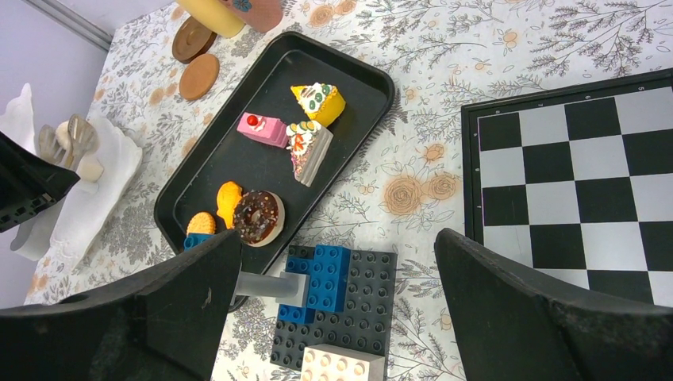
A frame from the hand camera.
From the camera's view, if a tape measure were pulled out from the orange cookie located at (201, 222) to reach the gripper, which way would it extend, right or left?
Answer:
Right.
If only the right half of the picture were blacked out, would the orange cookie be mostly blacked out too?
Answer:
No.
